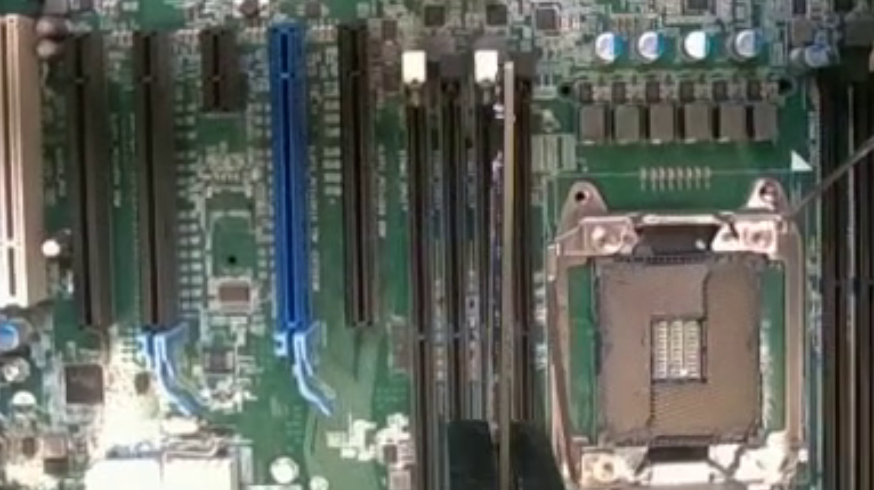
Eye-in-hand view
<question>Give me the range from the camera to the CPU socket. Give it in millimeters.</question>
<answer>approx. 271 mm</answer>
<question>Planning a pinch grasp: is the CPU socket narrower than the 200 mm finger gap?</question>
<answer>yes</answer>
